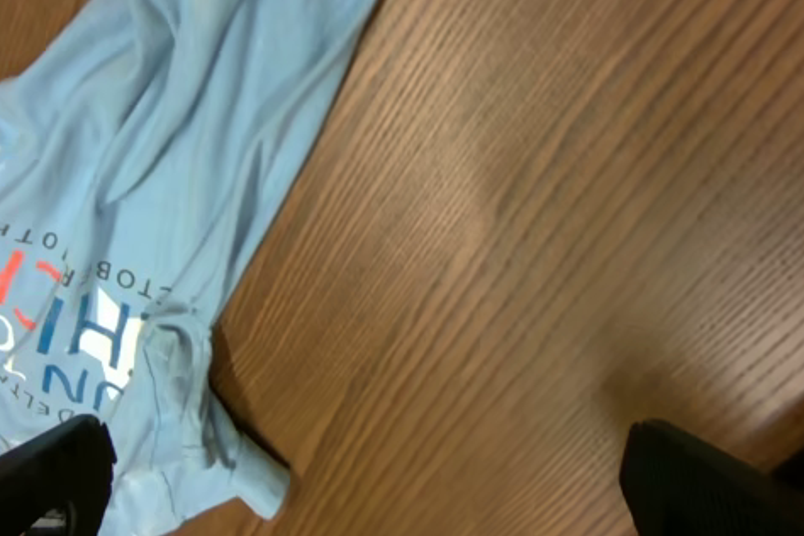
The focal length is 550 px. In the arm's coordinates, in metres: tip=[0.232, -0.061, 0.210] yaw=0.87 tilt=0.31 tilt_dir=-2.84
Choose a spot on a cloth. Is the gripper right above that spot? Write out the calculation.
Cloth: at (26, 309)
Spot straight below the gripper: (475, 207)
Offset right in the image ~ -0.332 m
Offset up in the image ~ -0.098 m
Image right, in the arm's axes = (cos(yaw), sin(yaw)) = (cos(0.87), sin(0.87)) = (0.645, 0.764)
Image up, in the arm's axes = (-sin(yaw), cos(yaw)) = (-0.764, 0.645)
Move = offset right * image right + offset up * image up = -0.332 * (0.645, 0.764) + (-0.098) * (-0.764, 0.645) = (-0.139, -0.317) m
Goal = tip + move = (0.232, -0.061) + (-0.139, -0.317) = (0.093, -0.378) m
Length of the move = sqrt((-0.139)**2 + (-0.317)**2) = 0.346 m
Lined up (within 0.02 m)? 0.346 >= 0.02, so no
